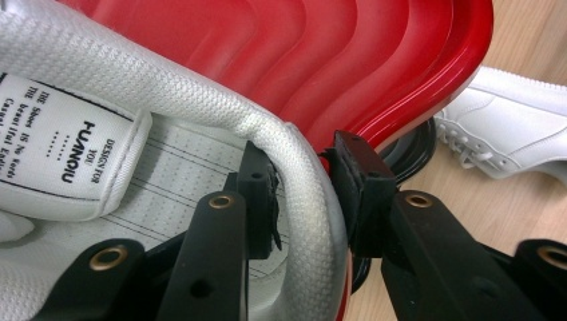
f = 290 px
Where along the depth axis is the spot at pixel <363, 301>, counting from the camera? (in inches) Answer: about 16.7 inches
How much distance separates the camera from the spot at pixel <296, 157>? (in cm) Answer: about 9.5 centimeters
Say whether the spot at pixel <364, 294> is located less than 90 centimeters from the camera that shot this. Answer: yes
